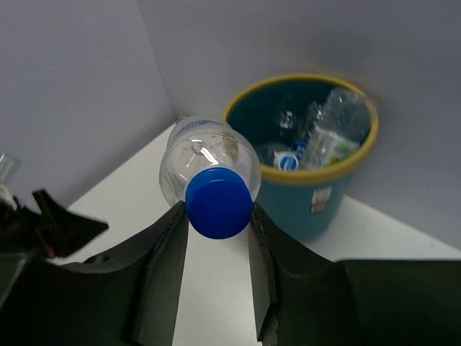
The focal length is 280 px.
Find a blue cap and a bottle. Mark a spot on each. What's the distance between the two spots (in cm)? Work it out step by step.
Blue cap: at (218, 197), depth ≈ 12.9 cm
Bottle: at (341, 127), depth ≈ 43.3 cm
Difference across the image ≈ 19.6 cm
Depth difference = 43.3 - 12.9 = 30.4 cm
Total distance = √(difference across the image² + depth difference²) = √(19.6² + 30.4²) = 36.2 cm
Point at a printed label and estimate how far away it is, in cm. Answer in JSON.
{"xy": [320, 197], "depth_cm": 46.3}
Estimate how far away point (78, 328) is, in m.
0.05
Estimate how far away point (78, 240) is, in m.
0.41
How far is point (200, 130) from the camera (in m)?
0.18
